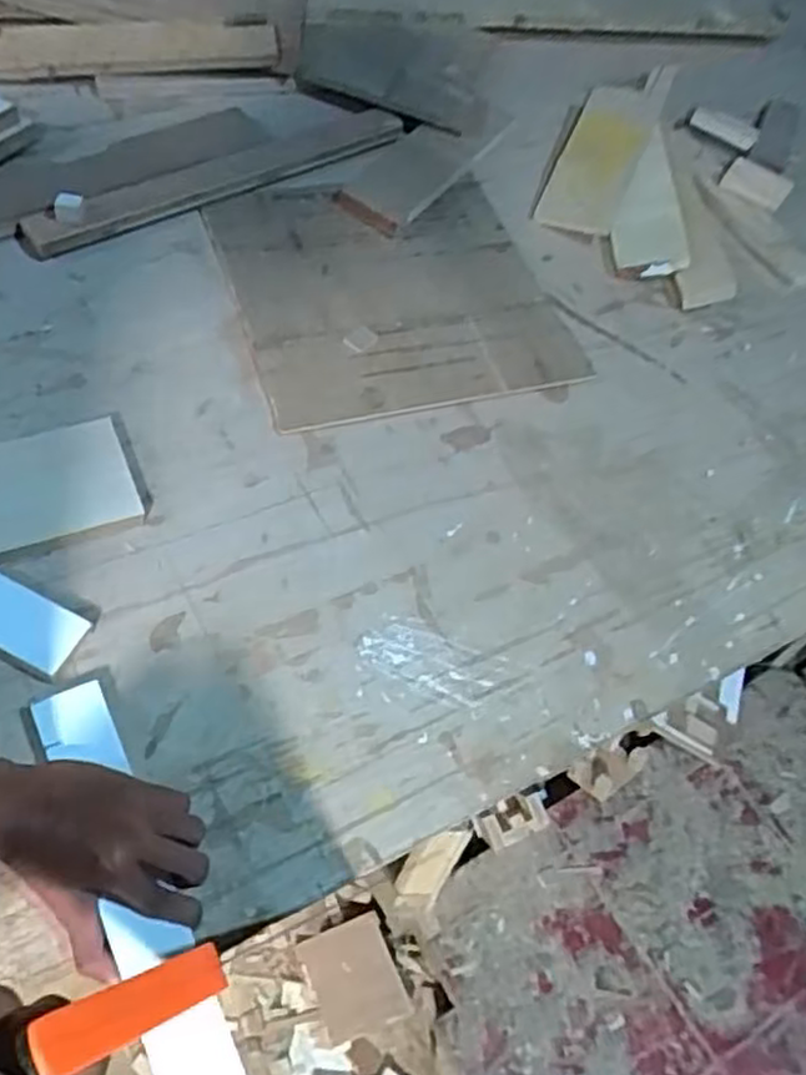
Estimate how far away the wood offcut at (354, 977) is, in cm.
115.1
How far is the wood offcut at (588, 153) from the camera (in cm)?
96.9
